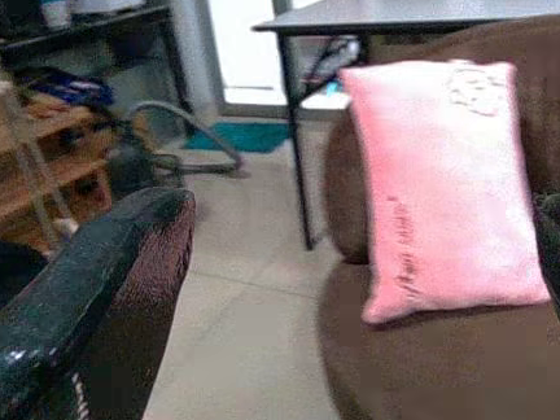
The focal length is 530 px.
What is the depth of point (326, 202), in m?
0.902
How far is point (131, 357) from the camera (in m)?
0.073
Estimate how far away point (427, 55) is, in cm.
97.3
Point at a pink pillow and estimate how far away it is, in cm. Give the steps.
Pixel: (443, 186)
Endpoints: (424, 61), (455, 308)
Size in pixels = √((455 − 424)² + (308 − 61)²) = 249 px
Actual size ≈ 36.8 cm
Depth = focal length × actual size / size in pixels = 530 × 36.8 / 249 = 78.3 cm
